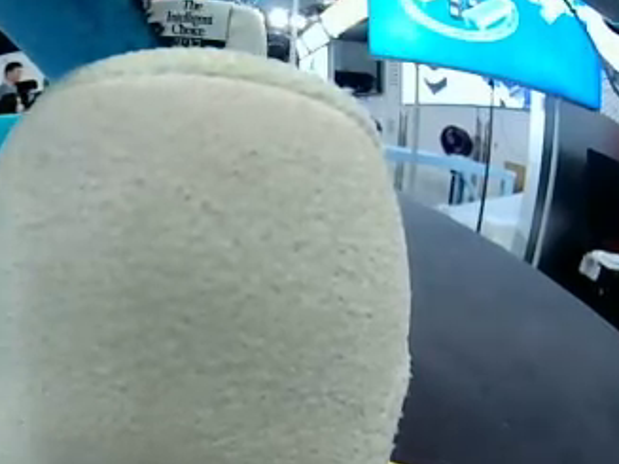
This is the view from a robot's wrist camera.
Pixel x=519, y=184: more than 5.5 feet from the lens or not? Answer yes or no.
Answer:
yes
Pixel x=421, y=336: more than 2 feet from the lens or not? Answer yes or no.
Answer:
no
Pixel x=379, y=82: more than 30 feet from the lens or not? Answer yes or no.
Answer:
no
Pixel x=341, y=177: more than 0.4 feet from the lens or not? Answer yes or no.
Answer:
no
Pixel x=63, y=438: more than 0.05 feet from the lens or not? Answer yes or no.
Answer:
yes
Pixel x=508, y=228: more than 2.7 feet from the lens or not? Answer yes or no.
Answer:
yes
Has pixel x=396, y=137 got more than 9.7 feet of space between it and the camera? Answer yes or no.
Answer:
yes
